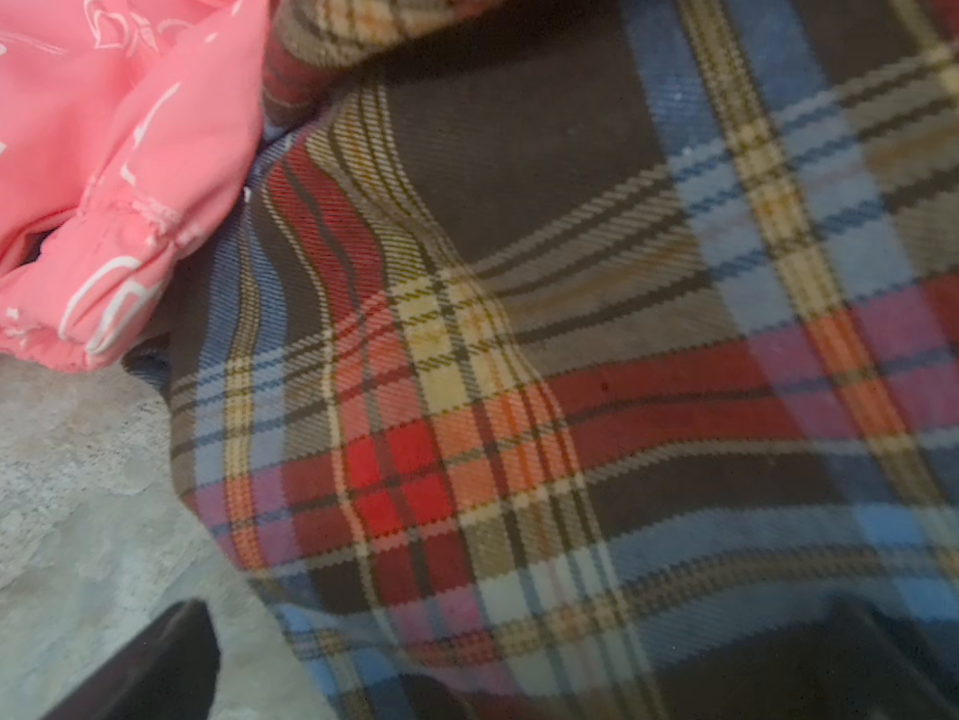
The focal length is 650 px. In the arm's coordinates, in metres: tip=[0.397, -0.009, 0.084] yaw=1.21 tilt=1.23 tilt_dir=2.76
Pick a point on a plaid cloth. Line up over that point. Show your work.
Plaid cloth: at (900, 237)
Spot straight below the gripper: (506, 672)
Error right in the image ~ 0.038 m
Error up in the image ~ 0.021 m
Image right, in the arm's axes = (cos(yaw), sin(yaw)) = (cos(1.21), sin(1.21)) = (0.353, 0.936)
Image up, in the arm's axes = (-sin(yaw), cos(yaw)) = (-0.936, 0.353)
Move = error right * image right + error up * image up = 0.038 * (0.353, 0.936) + 0.021 * (-0.936, 0.353) = (-0.006, 0.043) m
Target = tip + move = (0.397, -0.009) + (-0.006, 0.043) = (0.391, 0.034) m
Length of the move = sqrt((-0.006)**2 + 0.043**2) = 0.043 m
Lined up already (within 0.02 m)? 0.043 >= 0.02, so no
